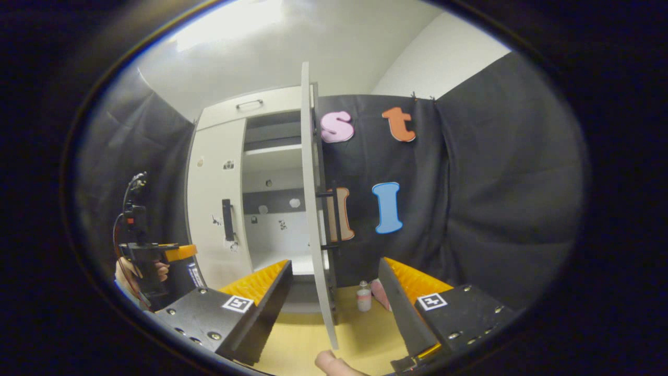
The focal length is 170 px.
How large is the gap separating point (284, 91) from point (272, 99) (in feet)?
0.221

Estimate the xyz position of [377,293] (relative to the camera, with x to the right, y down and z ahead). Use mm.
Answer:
(204, 560, 655)

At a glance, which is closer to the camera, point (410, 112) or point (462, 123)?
point (462, 123)

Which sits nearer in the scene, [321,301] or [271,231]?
[321,301]

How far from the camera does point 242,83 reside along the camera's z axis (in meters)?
1.470

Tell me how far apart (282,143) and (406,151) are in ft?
2.283

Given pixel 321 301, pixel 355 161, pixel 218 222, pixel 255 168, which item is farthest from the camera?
pixel 355 161

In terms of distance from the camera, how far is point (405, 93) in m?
1.359

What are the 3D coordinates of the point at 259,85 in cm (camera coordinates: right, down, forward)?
(-101.7, -161.1, 163.4)

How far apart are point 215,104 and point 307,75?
0.534m

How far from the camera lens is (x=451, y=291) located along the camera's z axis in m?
0.063

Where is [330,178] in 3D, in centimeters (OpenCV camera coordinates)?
(-2.7, -8.0, 88.3)

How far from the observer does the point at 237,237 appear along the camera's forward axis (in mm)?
447

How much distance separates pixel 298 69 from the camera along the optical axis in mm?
1516

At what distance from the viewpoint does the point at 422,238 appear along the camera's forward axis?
2.835ft

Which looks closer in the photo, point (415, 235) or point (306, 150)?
point (306, 150)

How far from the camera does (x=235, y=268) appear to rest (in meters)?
0.435

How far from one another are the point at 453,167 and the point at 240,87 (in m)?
2.531

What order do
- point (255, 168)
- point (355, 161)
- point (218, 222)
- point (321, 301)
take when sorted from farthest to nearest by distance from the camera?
point (355, 161) > point (255, 168) > point (218, 222) > point (321, 301)

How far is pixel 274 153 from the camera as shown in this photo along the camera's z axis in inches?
21.71

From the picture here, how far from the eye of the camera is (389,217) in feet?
2.866

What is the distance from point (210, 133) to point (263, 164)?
280 millimetres

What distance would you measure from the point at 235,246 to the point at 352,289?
2.341 feet
